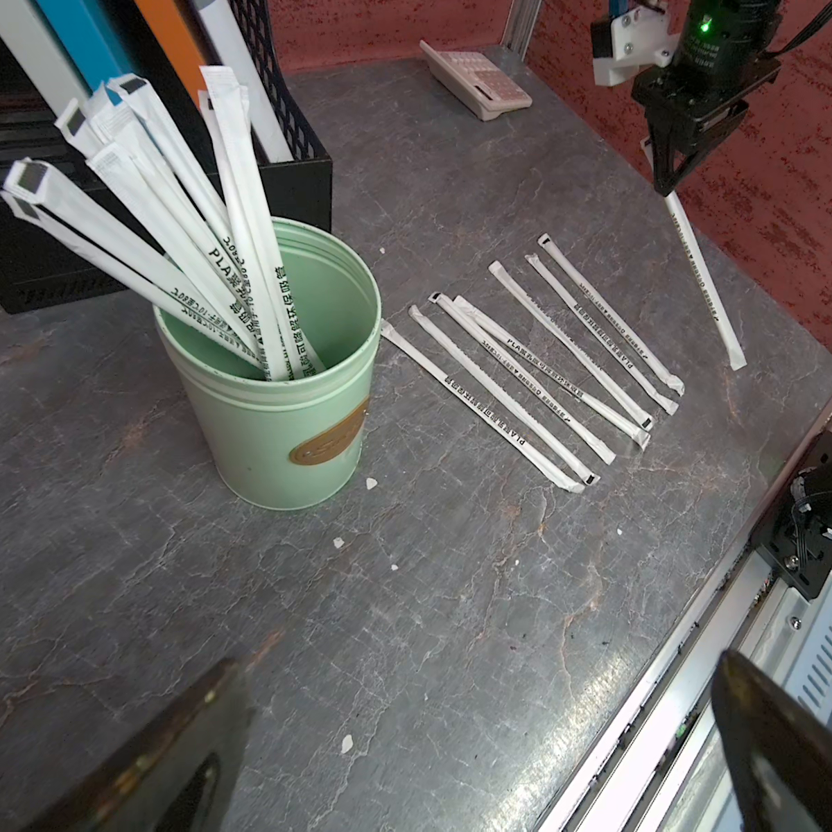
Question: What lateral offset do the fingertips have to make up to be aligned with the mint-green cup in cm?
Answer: left by 10.2

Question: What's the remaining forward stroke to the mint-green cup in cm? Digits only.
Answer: 15.0

